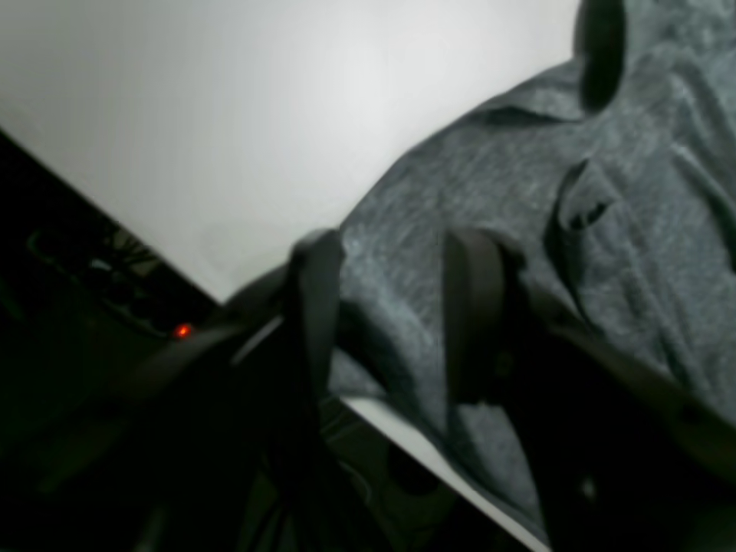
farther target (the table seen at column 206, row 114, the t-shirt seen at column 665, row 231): the t-shirt
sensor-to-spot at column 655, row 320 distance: 10 inches
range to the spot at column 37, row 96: 6 inches
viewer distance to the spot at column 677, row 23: 9 inches
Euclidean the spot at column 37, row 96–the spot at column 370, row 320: 6 inches
